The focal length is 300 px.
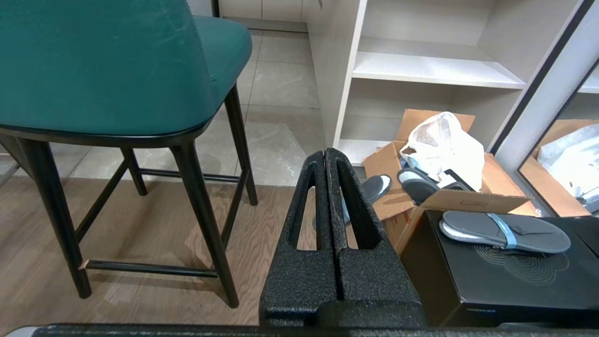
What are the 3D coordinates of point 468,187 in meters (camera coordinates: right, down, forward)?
(0.468, 0.052, 0.852)

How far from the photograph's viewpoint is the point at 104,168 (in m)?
1.151

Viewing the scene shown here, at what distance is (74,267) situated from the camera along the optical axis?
2.346 feet

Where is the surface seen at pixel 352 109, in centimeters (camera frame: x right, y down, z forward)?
(22.5, -27.1, 137.3)

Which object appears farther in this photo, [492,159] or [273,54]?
[273,54]

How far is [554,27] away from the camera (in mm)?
837

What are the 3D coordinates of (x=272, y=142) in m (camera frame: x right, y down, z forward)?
(-0.133, -0.119, 1.362)

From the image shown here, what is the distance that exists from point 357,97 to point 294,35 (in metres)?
1.375

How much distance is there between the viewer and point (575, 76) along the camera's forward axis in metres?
0.795

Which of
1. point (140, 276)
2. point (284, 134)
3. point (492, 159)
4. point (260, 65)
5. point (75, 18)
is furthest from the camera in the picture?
point (260, 65)

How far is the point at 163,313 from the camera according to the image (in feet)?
2.552

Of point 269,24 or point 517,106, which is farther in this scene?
point 269,24

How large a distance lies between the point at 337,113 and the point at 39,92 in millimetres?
768

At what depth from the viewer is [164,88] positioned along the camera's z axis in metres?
0.390

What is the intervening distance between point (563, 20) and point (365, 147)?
2.194 feet

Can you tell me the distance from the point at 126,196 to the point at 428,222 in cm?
98.3

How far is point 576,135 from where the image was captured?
981mm

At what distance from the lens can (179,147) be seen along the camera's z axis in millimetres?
505

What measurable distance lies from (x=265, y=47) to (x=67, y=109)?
1.997m

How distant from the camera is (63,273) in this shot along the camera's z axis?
0.840 meters

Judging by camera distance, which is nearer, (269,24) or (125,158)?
(125,158)

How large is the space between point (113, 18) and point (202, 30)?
0.999ft

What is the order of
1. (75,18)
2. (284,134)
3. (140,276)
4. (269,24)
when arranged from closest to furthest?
(75,18) < (140,276) < (284,134) < (269,24)
